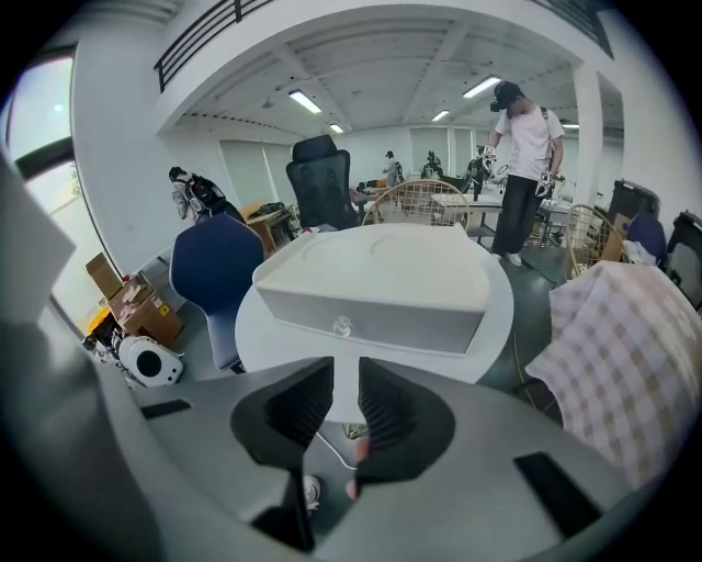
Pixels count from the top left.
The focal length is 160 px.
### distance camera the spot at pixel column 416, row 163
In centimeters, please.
roughly 464.3 centimeters

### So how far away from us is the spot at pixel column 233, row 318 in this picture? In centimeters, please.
roughly 60.8 centimeters

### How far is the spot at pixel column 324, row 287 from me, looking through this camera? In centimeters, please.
roughly 15.2 centimeters

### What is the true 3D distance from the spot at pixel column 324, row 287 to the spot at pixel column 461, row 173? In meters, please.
roughly 6.652 meters

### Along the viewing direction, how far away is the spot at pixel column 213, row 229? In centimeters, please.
roughly 61.6 centimeters

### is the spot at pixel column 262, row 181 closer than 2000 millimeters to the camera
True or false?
false

